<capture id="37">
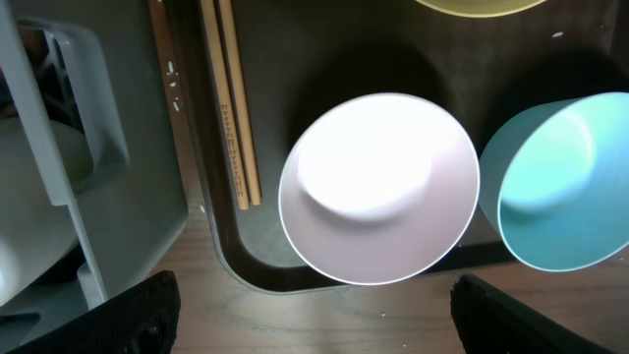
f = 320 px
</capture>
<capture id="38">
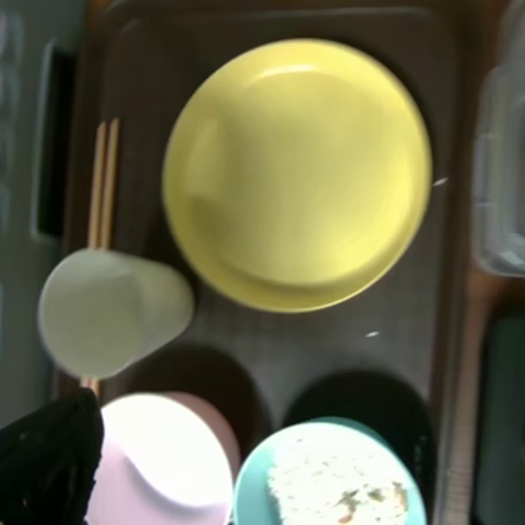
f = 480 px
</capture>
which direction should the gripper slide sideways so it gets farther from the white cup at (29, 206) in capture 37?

right

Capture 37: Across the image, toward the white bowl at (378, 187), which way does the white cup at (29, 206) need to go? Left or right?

right

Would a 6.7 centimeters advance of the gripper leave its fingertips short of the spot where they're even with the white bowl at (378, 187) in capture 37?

yes

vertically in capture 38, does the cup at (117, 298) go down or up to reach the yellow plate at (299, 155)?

up

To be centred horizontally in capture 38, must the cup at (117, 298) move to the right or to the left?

right

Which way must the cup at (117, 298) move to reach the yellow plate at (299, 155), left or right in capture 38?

right

